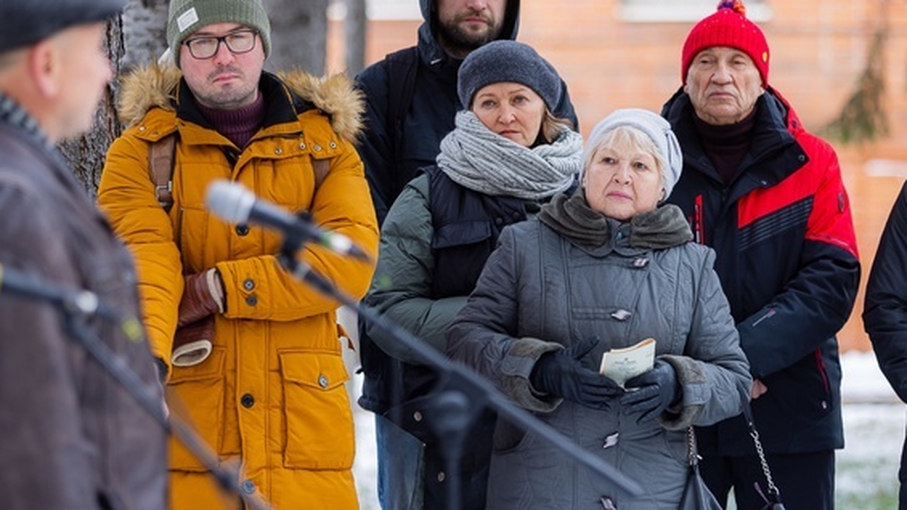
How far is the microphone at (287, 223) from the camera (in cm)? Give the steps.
Opposite edges: (211, 183), (366, 260)
Physical span across the line of sight ≈ 28.6 cm
Apparent span = √((366 − 211)² + (260 − 183)²) = 173 px
Focal length ≈ 3310 px
Distance from the camera = focal length × physical span ÷ apparent span = 3310 × 28.6 ÷ 173 = 547.2 cm
